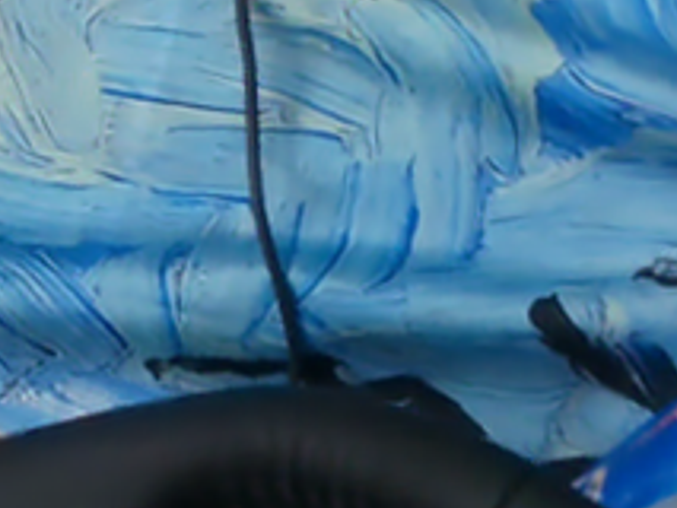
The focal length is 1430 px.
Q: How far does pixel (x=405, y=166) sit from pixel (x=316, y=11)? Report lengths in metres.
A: 0.052 m
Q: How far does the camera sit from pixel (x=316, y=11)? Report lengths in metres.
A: 0.413 m
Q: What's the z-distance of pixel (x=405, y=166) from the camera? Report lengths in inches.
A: 16.6 in
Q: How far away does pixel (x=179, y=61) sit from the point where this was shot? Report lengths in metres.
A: 0.415 m
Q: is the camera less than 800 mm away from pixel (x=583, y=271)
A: yes
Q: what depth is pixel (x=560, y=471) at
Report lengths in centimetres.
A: 43.2 cm
